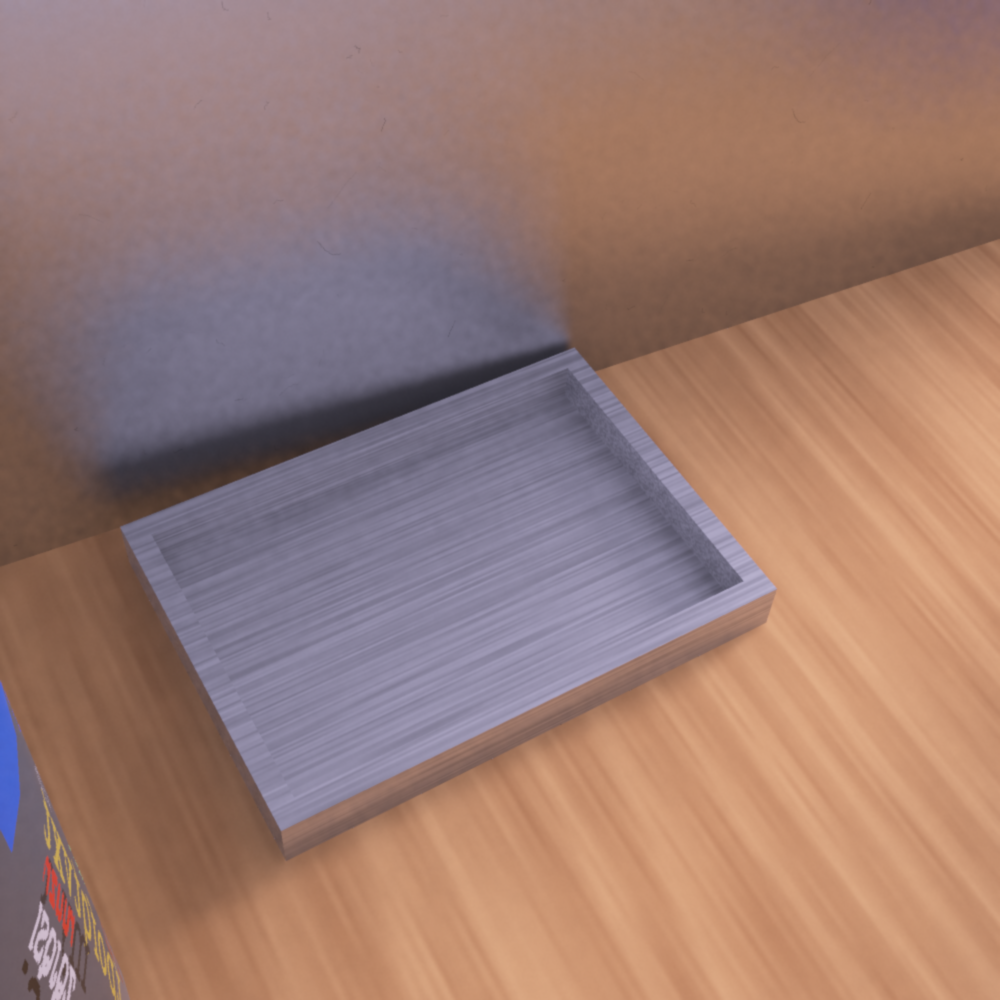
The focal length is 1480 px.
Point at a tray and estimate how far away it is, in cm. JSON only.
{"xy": [438, 592], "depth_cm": 28.0}
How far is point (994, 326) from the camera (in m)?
0.34
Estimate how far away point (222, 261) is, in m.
0.25
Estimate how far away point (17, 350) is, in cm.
24.7
